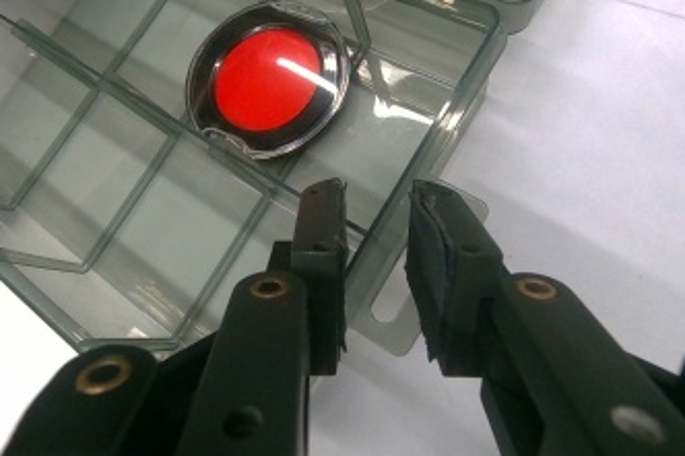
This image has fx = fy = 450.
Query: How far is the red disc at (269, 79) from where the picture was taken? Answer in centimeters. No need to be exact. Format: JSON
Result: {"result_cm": 16}
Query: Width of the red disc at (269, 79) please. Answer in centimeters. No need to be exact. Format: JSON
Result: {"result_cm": 4}
